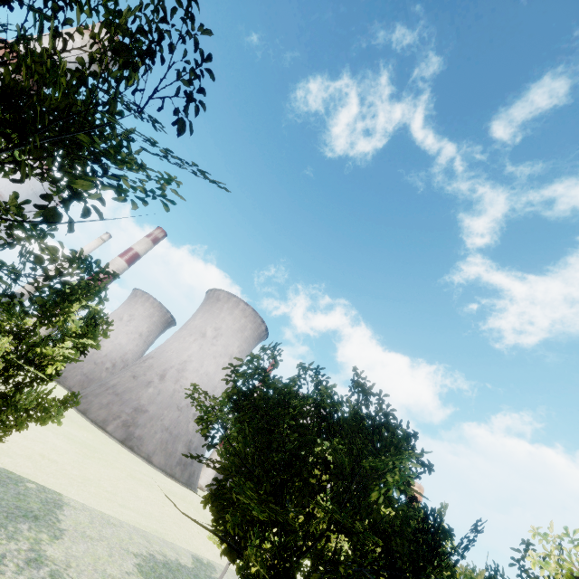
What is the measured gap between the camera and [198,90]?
412 cm

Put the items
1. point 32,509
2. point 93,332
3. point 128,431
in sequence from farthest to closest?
point 128,431 > point 32,509 > point 93,332

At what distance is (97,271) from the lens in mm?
7316

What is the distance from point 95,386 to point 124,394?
31.2 feet

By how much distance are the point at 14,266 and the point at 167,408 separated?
69746mm

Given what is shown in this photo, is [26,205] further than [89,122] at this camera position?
Yes

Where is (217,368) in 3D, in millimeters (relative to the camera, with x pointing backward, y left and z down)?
(-77188, 19176, 21106)

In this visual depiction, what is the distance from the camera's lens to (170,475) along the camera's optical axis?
59312 millimetres

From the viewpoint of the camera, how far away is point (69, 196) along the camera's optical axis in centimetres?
421

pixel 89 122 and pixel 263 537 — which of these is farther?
pixel 263 537

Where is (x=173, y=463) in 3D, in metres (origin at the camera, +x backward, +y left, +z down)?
(-60.62, 24.34, 36.47)

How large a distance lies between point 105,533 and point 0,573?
889 centimetres

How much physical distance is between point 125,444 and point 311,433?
6366 centimetres

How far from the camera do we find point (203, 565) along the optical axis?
861 inches

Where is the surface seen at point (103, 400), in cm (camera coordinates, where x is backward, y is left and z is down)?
(-6184, 3972, 2367)

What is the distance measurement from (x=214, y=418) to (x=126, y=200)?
838 centimetres

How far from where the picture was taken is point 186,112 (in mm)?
4141

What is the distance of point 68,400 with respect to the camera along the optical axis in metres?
9.82

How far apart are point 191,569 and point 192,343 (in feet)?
200

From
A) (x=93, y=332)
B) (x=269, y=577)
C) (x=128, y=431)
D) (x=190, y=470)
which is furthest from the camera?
(x=190, y=470)

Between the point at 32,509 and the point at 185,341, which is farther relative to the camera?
the point at 185,341

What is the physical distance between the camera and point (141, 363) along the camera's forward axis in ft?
238

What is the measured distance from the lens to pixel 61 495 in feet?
54.9
